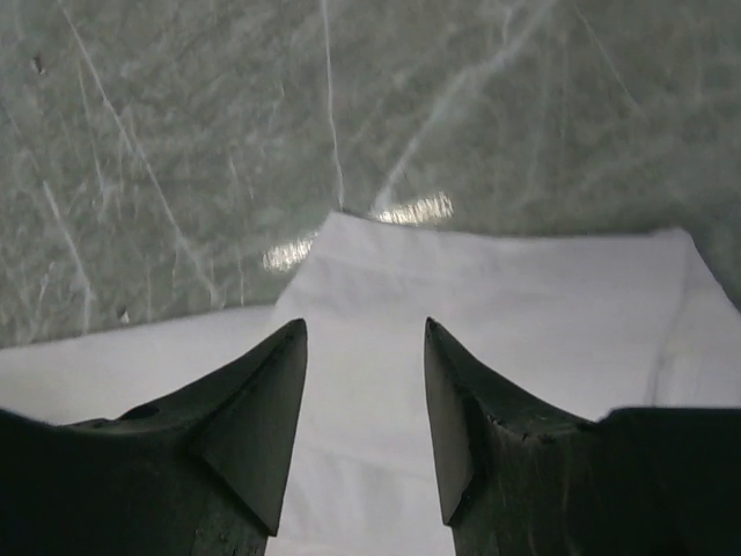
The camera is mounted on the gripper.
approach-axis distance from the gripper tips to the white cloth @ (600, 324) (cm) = 4.6
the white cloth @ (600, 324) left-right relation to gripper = right
